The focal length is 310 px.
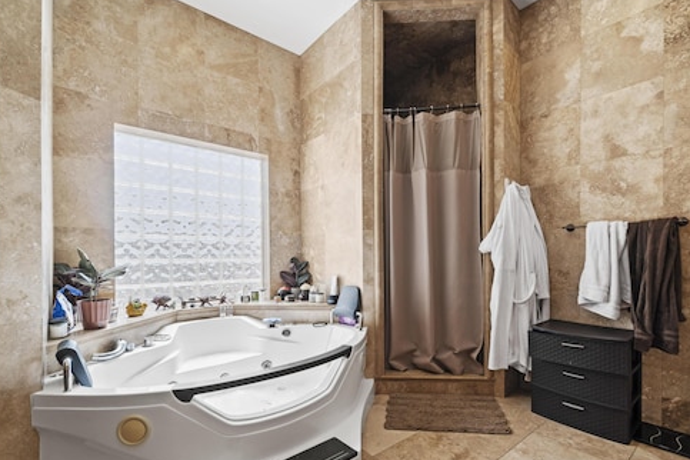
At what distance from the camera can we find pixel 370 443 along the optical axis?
1691mm

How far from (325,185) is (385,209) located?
0.65 m

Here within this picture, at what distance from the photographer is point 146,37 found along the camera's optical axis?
252cm

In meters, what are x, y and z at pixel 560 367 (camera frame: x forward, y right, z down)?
(1.79, 1.38, 0.88)

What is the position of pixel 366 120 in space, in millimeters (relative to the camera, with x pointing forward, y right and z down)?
(2440, 194, -830)

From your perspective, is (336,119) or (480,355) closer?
(480,355)

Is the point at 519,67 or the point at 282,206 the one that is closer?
the point at 519,67

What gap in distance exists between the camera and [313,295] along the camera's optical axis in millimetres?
2677

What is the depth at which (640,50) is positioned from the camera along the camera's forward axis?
5.95 ft

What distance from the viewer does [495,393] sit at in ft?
7.03

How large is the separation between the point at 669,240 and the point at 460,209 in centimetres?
122

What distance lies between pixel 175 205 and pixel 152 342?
1.07m

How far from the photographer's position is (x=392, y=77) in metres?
3.34

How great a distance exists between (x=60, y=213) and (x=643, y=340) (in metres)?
3.63

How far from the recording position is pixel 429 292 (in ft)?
7.55

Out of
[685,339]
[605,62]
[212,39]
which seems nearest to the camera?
[685,339]

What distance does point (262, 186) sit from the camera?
3.03 meters

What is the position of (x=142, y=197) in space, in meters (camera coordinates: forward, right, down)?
(2.49, -1.48, -0.22)

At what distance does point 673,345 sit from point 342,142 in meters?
2.55

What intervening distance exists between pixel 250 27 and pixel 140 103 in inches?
44.7

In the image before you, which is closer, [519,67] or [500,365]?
[500,365]

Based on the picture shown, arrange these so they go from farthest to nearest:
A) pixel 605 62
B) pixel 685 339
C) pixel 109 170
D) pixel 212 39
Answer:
pixel 212 39 > pixel 109 170 > pixel 605 62 > pixel 685 339

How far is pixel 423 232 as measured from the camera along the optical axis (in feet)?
7.80
